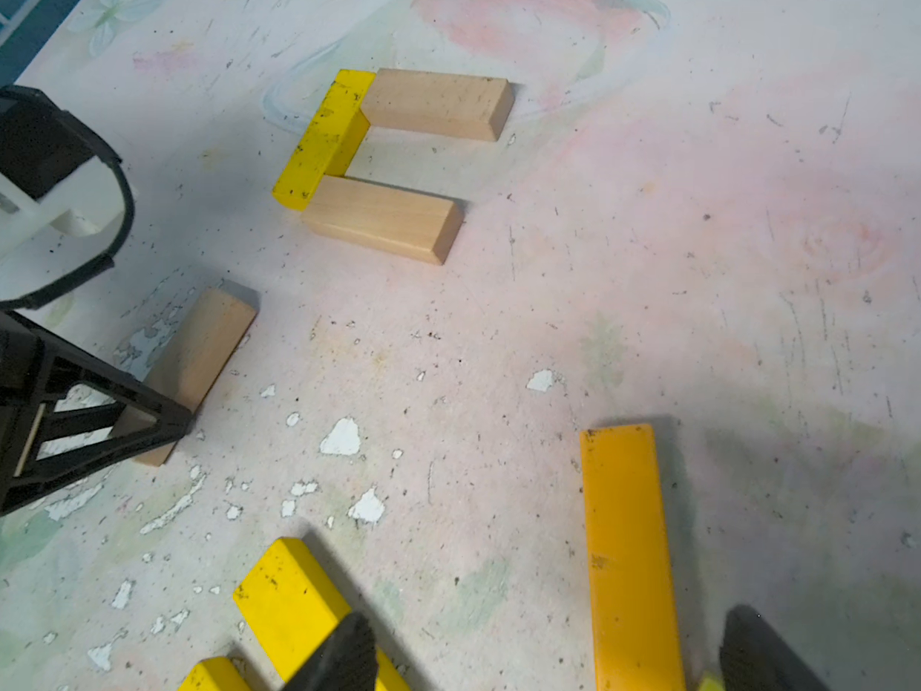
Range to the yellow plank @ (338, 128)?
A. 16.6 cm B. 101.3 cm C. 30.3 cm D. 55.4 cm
C. 30.3 cm
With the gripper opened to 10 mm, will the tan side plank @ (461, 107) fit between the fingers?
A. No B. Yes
A. No
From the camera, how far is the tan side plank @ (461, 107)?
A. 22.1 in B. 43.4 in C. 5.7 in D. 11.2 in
D. 11.2 in
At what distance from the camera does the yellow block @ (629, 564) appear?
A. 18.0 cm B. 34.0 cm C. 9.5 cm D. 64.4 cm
A. 18.0 cm
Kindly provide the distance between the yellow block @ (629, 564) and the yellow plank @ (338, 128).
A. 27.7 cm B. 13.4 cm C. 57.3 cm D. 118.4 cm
A. 27.7 cm
